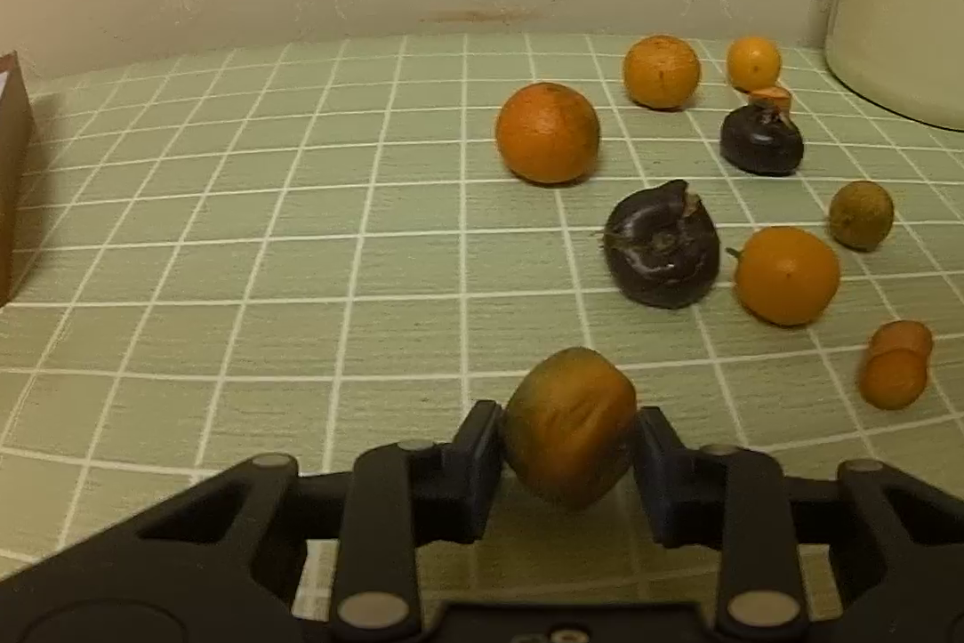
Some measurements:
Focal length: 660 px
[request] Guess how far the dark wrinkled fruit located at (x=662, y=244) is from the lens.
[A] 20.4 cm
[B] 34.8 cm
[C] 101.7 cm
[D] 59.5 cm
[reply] A
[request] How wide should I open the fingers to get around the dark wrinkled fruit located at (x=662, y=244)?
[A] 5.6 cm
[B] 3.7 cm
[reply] B
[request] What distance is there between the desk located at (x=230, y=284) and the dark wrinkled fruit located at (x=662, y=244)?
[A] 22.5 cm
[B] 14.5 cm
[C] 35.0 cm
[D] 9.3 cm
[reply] B
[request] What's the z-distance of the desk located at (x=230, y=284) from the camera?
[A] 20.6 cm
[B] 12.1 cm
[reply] A
